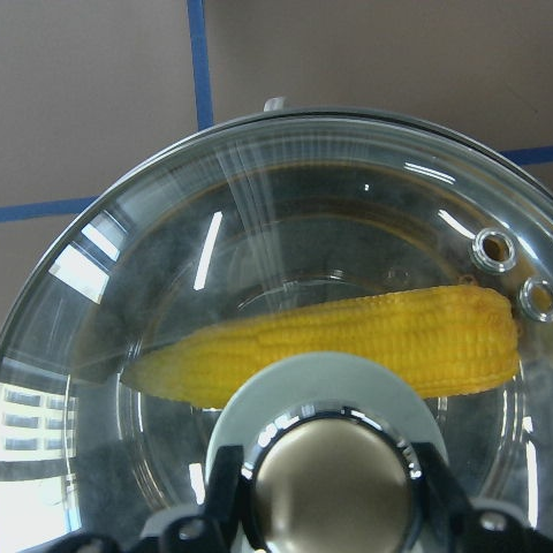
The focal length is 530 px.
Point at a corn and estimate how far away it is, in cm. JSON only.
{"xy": [447, 339], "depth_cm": 21.8}
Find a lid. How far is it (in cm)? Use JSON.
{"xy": [275, 212], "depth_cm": 23.7}
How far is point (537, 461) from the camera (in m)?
0.218
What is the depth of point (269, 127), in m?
0.206
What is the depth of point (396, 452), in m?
0.133
